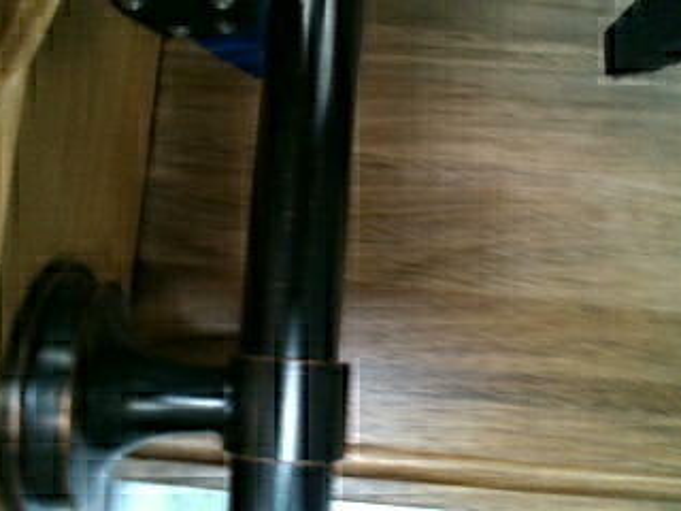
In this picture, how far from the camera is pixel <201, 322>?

About 0.199 meters

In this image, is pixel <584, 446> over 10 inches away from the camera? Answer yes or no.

No

